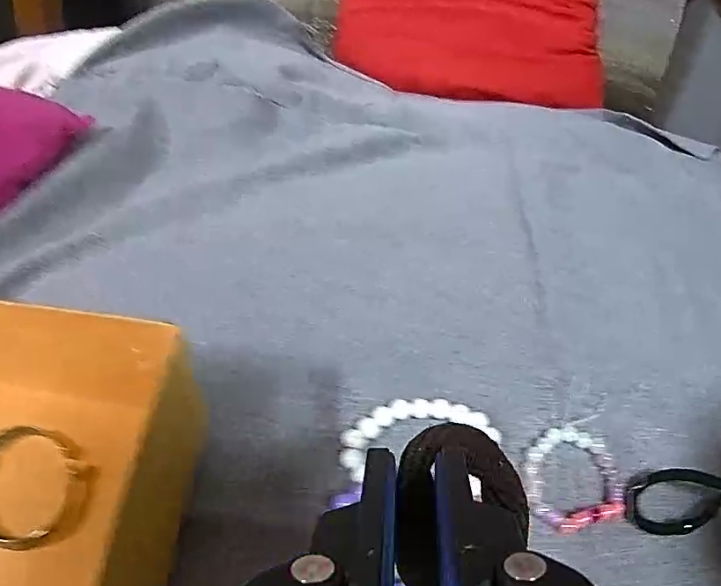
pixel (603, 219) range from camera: 40 centimetres
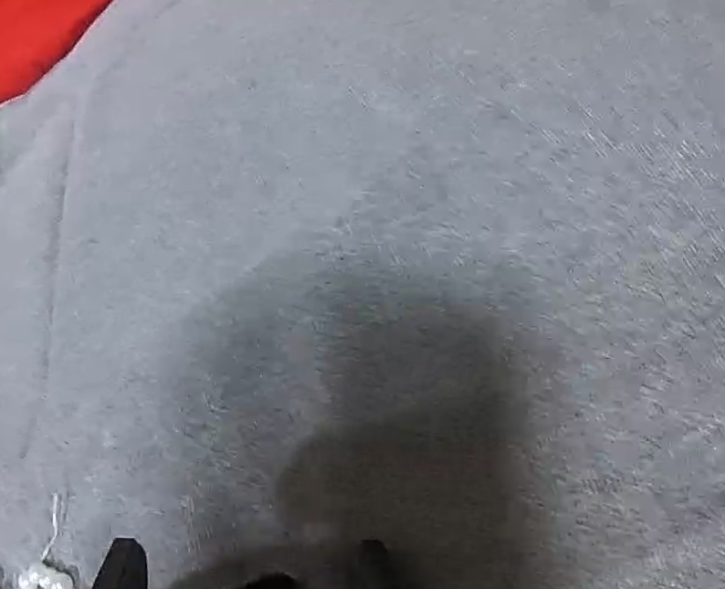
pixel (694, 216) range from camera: 12 centimetres
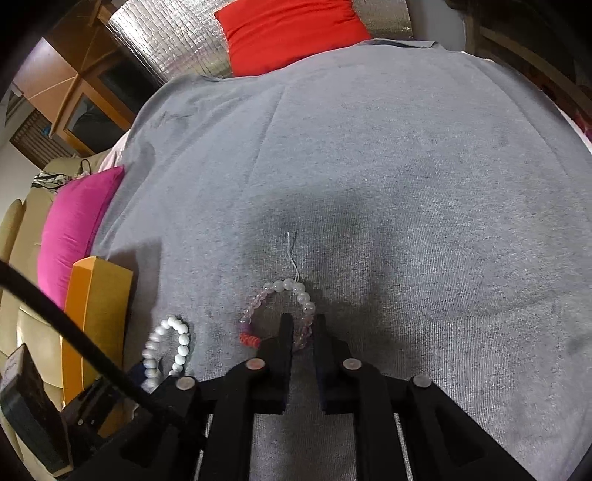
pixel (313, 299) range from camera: 14 centimetres
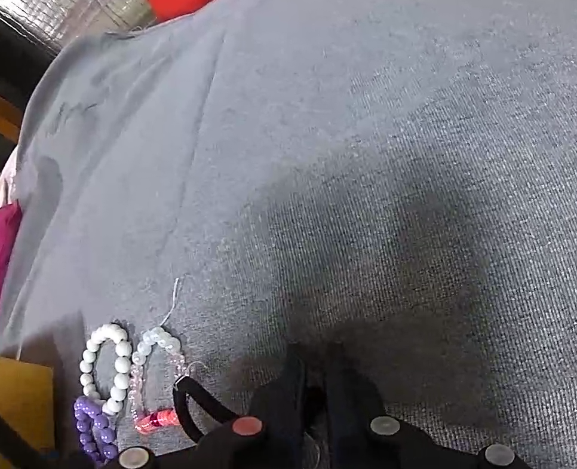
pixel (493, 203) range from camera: 11 centimetres
